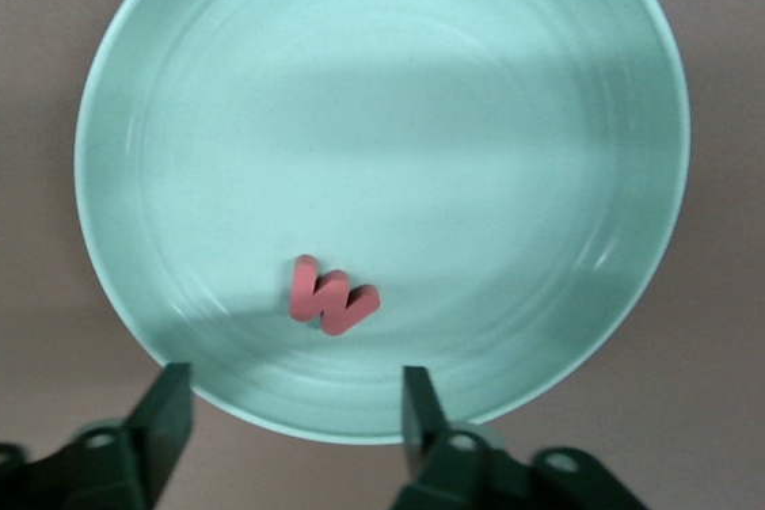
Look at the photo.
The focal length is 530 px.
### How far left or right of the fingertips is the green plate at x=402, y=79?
Roughly 0.034 m right.

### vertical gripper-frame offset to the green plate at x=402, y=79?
Offset is 0.099 m up.

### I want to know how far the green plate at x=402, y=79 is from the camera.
That's 0.179 m.

